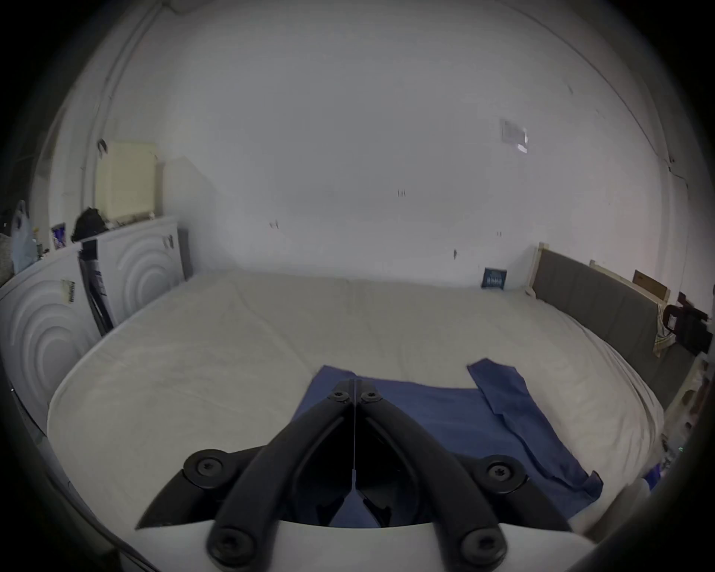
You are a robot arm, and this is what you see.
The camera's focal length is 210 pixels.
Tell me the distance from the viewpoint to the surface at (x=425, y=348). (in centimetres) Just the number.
55.8
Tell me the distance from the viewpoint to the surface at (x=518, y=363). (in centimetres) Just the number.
48.5
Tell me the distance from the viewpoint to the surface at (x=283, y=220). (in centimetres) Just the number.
102.1
